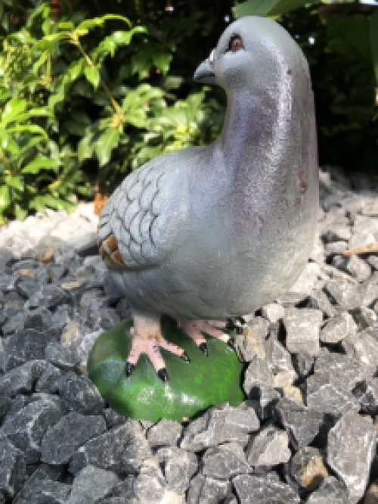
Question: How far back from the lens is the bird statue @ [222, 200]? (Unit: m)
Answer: It's about 0.38m away.

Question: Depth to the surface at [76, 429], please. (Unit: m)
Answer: 0.45m, roughly.

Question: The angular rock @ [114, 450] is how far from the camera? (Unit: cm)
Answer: About 44cm from the camera.

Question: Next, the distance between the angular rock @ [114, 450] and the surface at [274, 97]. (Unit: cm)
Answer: Just about 22cm.

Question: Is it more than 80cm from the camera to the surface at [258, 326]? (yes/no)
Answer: No.

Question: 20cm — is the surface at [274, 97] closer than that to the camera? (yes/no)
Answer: No.

